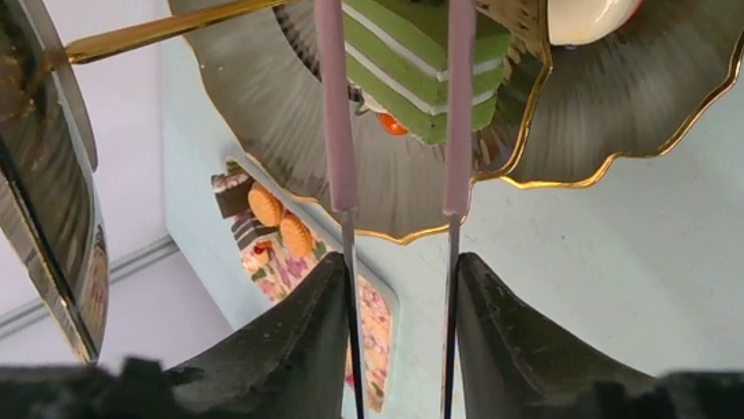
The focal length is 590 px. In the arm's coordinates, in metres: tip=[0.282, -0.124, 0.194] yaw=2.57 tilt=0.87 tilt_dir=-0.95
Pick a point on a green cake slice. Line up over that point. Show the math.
Green cake slice: at (393, 6)
Where the gripper would land: (690, 84)
Error right in the picture ≈ -0.033 m
Error up in the picture ≈ 0.051 m
Picture right, in the arm's axes = (cos(yaw), sin(yaw)) = (cos(2.57), sin(2.57)) = (-0.841, 0.541)
Picture up, in the arm's axes = (-sin(yaw), cos(yaw)) = (-0.541, -0.841)
Move = error right · picture right + error up · picture up = -0.033 · (-0.841, 0.541) + 0.051 · (-0.541, -0.841) = (0.000, -0.061) m
New position = tip + move = (0.282, -0.124) + (0.000, -0.061) = (0.282, -0.185) m
Distance to move = √(0.000² + (-0.061)²) = 0.061 m
Lined up before moving (within 0.02 m)? 0.061 ≥ 0.02, so no
